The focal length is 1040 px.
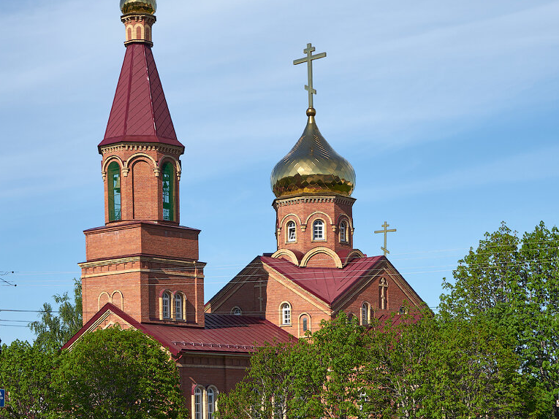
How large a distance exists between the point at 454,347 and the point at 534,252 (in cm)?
743

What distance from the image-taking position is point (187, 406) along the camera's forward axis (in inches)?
1619

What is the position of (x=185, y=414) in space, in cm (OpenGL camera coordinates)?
(-344, -756, -3827)

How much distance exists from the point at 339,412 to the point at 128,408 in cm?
791

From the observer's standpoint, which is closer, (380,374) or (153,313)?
(380,374)

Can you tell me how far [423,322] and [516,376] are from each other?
365 cm

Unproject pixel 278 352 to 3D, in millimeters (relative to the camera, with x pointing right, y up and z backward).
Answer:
(-26, -5071, -36947)

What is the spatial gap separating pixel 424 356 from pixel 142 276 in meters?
13.7

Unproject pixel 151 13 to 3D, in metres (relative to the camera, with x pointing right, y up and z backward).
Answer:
(-5.57, 8.54, -45.20)

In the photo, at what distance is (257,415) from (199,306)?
10.2 m

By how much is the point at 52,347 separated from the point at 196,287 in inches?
255

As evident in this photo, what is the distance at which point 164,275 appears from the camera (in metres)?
43.3

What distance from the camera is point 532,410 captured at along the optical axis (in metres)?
35.8

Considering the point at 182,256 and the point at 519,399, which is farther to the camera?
the point at 182,256

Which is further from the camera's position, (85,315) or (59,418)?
(85,315)

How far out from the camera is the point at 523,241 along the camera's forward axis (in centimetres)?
3913

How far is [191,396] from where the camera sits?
41.4m

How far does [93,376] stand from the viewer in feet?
121

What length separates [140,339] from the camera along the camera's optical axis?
3862 cm

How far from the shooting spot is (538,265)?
38.3 m

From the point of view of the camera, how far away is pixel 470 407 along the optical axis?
32098 mm
